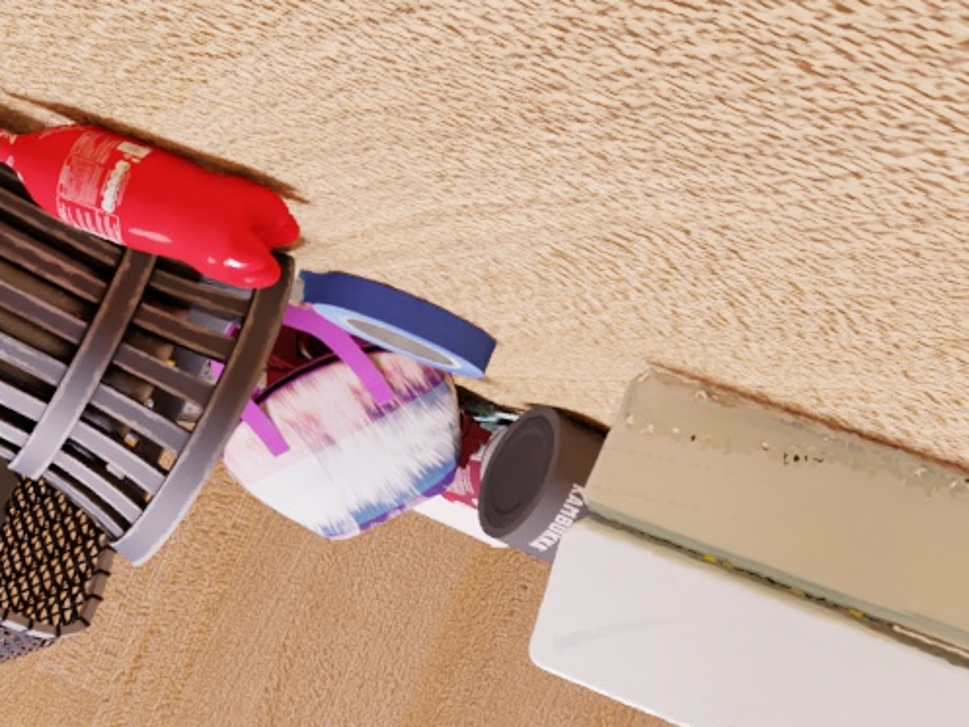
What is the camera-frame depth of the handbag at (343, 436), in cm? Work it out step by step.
Opposite edges: (256, 393), (450, 485)
Actual span across the line of sight ≈ 11.9 cm
Span in the image = sqrt((450 - 256)^2 + (485 - 393)^2) = 215 px
Focal length ≈ 1790 px
Distance = focal length * actual span / span in the image = 1790 * 11.9 / 215 = 99.1 cm
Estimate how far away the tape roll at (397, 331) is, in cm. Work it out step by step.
Opposite edges: (301, 286), (492, 356)
Actual span across the line of sight ≈ 9.9 cm
Span in the image = sqrt((492 - 301)^2 + (356 - 286)^2) = 203 px
Distance = focal length * actual span / span in the image = 1790 * 9.9 / 203 = 87.3 cm
